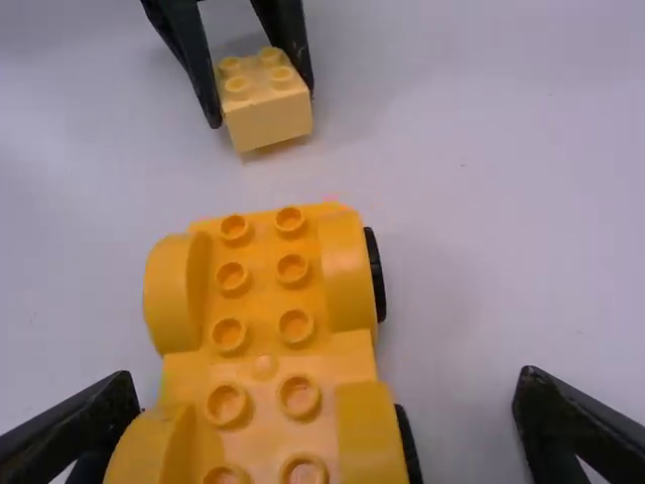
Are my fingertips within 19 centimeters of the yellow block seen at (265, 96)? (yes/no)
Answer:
yes
